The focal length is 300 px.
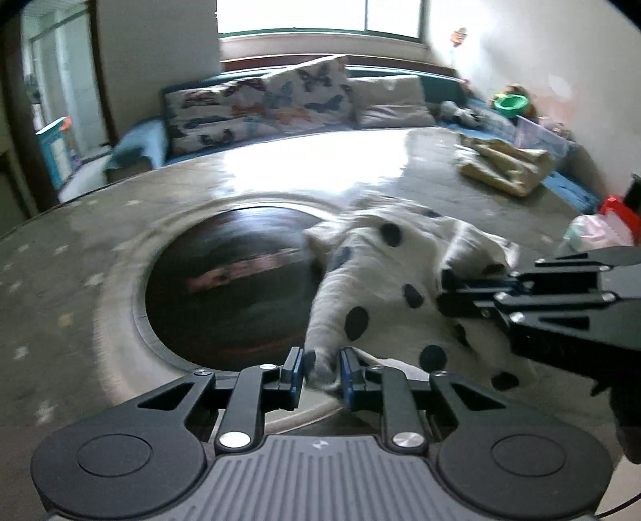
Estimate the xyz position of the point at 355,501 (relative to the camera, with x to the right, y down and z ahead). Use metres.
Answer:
(0.006, 0.039, 0.042)

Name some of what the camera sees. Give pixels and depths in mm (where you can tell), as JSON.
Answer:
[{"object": "folded beige garment", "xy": [505, 164], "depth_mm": 439}, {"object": "green bowl", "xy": [511, 102], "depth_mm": 1537}, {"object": "dark round inset", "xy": [228, 289], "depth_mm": 274}, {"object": "grey table", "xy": [60, 281]}]

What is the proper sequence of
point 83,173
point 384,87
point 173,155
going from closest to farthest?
point 173,155 → point 384,87 → point 83,173

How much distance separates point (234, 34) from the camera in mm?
1760

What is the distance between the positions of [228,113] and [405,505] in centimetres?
179.9

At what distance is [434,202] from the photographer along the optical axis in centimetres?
38.5

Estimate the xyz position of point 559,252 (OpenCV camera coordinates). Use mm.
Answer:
(336, -41, 322)

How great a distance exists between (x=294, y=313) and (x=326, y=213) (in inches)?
6.13

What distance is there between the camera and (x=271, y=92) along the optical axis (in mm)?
1484

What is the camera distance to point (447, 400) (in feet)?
0.239

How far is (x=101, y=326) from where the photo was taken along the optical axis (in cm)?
23.4

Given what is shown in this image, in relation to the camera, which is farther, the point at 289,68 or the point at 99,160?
the point at 99,160

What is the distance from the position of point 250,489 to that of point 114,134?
86.34 inches

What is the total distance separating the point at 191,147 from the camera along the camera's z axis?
4.445 feet

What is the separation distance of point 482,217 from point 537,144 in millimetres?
1767

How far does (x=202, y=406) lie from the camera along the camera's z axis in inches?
2.98

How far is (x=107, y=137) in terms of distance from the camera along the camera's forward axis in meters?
1.455

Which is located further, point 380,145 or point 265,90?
point 265,90
